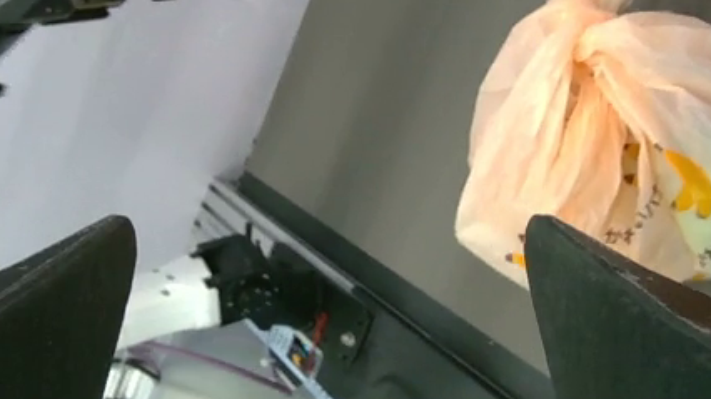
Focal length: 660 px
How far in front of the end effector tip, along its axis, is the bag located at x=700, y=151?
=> Around 15.3 centimeters to go.
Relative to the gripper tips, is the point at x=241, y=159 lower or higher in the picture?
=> The point at x=241, y=159 is higher in the picture.
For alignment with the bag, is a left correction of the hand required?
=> No
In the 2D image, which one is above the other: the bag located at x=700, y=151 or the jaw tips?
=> The bag located at x=700, y=151 appears above the jaw tips in the 2D image.
